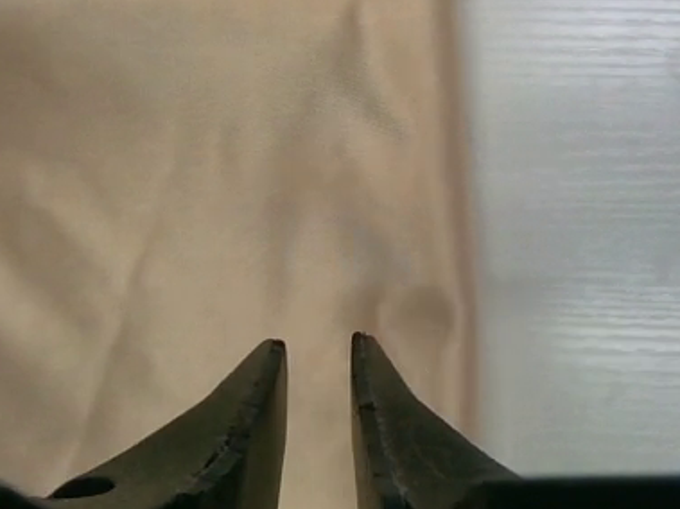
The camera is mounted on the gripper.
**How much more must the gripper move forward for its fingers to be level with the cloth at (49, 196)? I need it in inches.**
The cloth at (49, 196) lies ahead of the gripper tips, along the gripper axis, by 2.9 in.

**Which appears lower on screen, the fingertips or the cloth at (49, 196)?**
In the picture, the fingertips appear lower than the cloth at (49, 196).

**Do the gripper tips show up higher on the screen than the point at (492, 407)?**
Yes.

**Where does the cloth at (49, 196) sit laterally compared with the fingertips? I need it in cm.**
Compared with the fingertips, the cloth at (49, 196) sits off to the side by 8.4 cm to the left.

